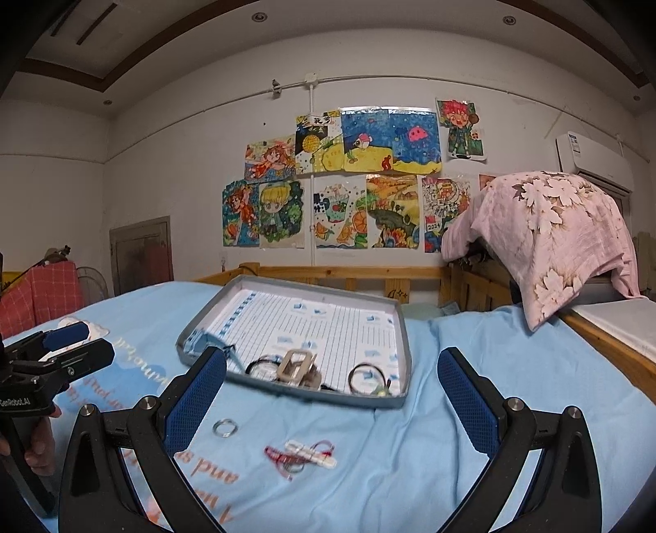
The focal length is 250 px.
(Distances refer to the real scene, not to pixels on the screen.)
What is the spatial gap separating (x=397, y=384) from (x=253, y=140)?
1400mm

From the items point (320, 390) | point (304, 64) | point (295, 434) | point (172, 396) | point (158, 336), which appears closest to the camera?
point (172, 396)

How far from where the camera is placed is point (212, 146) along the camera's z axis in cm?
129.1

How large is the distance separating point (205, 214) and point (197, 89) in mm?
996

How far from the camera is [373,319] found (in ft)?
1.581

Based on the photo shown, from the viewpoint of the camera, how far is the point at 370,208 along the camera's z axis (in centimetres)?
118.4

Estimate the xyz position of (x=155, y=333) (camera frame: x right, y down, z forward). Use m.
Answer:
(-0.301, 0.097, 0.351)

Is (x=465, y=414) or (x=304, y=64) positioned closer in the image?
(x=465, y=414)

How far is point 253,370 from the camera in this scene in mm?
345

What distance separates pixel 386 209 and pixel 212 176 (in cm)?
102.3

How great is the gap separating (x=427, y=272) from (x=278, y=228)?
78.5 cm

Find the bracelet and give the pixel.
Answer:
(304,452)

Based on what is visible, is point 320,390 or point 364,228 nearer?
point 320,390

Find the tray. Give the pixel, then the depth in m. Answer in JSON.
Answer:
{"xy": [404, 360], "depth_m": 0.365}

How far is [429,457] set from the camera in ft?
0.604

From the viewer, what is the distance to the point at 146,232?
1502 millimetres

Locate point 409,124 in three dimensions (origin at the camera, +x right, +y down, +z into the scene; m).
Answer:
(0.404, -0.773, 1.067)

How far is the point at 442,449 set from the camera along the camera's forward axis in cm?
19.0

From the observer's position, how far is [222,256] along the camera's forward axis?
138.8 cm
